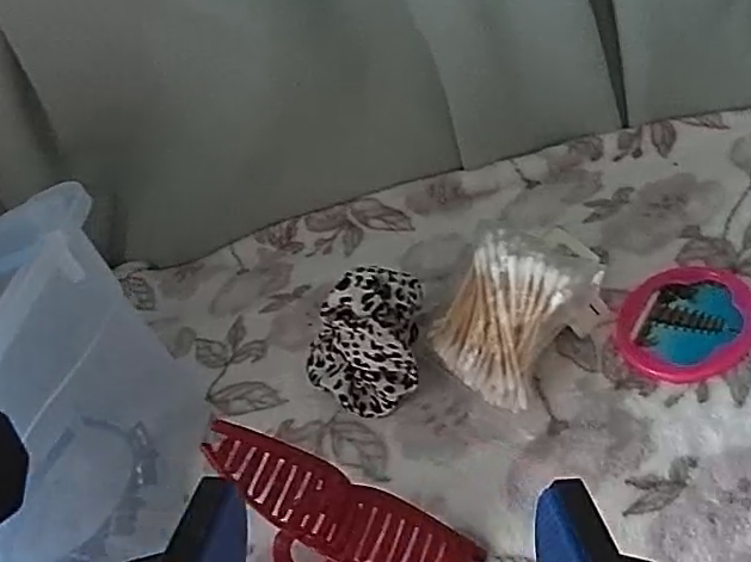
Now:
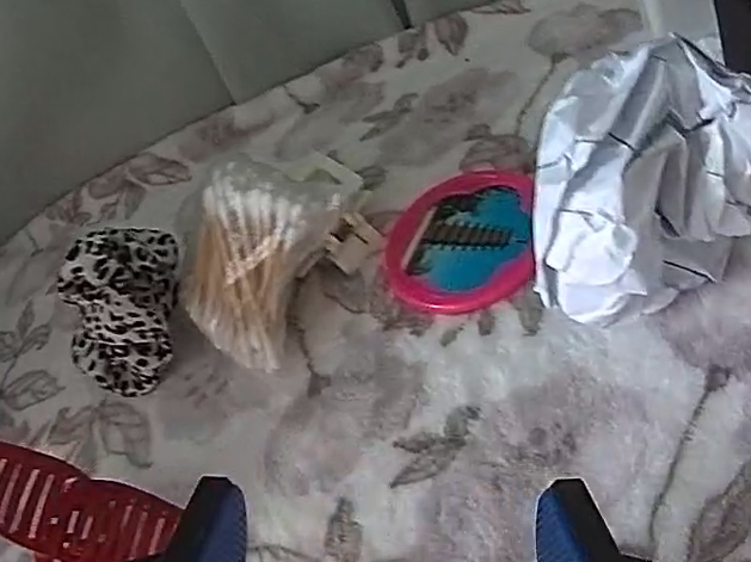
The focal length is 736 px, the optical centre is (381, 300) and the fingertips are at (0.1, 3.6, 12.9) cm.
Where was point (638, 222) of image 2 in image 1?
out of view
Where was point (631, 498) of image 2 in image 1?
out of view
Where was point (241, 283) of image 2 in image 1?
[504, 334]
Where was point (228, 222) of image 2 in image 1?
[499, 281]
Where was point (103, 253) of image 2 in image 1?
[370, 288]
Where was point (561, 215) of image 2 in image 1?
out of view
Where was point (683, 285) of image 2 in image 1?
out of view
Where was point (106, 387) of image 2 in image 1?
[346, 405]
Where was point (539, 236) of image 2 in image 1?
out of view
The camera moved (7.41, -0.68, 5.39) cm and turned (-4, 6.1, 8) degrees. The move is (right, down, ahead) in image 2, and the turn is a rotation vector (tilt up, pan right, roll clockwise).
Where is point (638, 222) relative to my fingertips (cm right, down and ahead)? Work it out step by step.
Match in image 1: out of view, so can't triangulate
Depth by eye: about 18.6 cm
Right of the camera: about 6.8 cm
Down from the camera: about -2.1 cm
From the fingertips = (right, down, depth) - fingertips = (6.8, -2.1, 18.6) - (0.1, 3.6, 12.9) = (6.7, -5.7, 5.7) cm
If I closed now, would that point be between the fingertips? no
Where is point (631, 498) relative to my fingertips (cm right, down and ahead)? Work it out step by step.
Match in image 1: out of view, so can't triangulate
Depth by eye: about 19.7 cm
Right of the camera: about 7.1 cm
Down from the camera: about 5.7 cm
From the fingertips = (right, down, depth) - fingertips = (7.1, 5.7, 19.7) - (0.1, 3.6, 12.9) = (7.0, 2.1, 6.8) cm
If I closed now, would that point be between the fingertips? no
